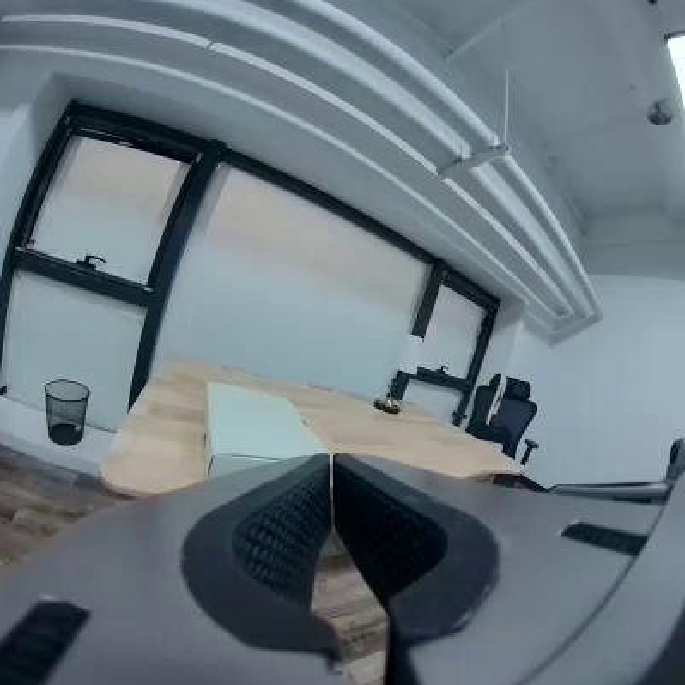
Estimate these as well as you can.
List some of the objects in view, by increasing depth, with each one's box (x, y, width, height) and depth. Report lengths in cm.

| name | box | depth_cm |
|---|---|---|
| white box | [206, 383, 120, 94] | 48.4 |
| table lamp | [374, 335, 48, 80] | 111.1 |
| black office chair | [467, 374, 72, 91] | 171.8 |

